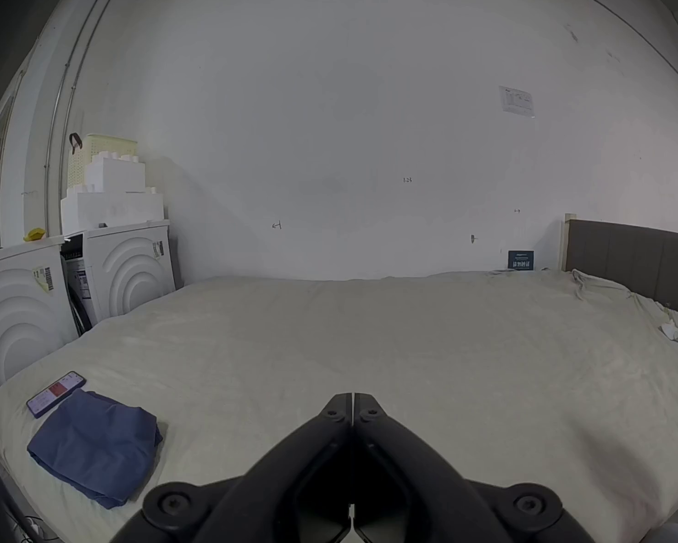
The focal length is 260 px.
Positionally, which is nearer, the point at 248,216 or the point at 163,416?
the point at 163,416

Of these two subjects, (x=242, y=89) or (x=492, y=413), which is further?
(x=242, y=89)

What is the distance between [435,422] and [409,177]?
1.10 meters

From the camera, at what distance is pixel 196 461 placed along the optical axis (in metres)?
0.24

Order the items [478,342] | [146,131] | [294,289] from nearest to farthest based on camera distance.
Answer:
[478,342] < [294,289] < [146,131]

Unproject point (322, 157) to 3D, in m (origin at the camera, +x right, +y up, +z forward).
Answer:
(-0.084, 0.548, 1.177)

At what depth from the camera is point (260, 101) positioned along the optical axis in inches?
44.64

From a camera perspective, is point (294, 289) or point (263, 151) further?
point (263, 151)

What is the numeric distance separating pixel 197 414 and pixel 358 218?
105.8 centimetres

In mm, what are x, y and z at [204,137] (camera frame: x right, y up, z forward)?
(-742, 735, 1193)

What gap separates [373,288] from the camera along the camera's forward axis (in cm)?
99.4

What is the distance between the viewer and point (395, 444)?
2.72 inches

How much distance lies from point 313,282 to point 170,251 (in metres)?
0.92

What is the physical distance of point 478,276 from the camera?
1.09 meters

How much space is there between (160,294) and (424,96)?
1639mm

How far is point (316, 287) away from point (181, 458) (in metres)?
0.83

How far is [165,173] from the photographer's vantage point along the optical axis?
1249mm

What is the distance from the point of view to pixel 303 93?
3.649 feet

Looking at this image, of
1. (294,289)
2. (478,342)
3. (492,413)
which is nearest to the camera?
(492,413)

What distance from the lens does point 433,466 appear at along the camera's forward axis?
0.06 meters

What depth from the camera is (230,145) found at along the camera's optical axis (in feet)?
3.92

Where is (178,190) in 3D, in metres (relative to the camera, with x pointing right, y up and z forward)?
(-0.917, 0.465, 1.264)

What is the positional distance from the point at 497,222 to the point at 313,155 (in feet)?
3.23
